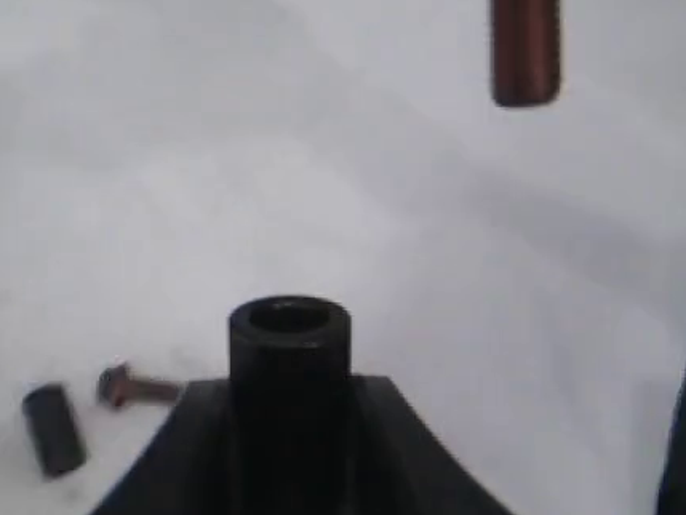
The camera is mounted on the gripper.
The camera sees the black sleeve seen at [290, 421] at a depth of 103 millimeters.
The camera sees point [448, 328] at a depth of 403 millimeters.
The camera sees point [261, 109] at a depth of 407 millimeters.
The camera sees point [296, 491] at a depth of 106 millimeters.
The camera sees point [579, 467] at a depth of 402 millimeters.
